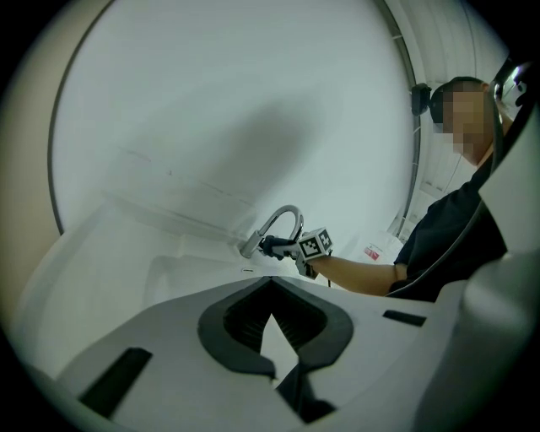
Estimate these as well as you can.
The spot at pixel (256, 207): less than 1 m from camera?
Yes
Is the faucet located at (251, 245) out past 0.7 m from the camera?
No
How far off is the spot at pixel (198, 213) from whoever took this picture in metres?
Approximately 0.381 m
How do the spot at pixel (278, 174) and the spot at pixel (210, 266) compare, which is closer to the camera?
The spot at pixel (210, 266)
